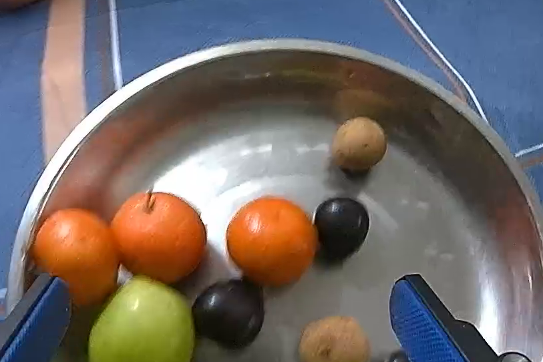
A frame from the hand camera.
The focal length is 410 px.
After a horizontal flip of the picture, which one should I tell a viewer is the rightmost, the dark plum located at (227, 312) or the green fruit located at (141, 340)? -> the green fruit
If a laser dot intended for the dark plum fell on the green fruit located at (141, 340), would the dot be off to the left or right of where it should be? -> left
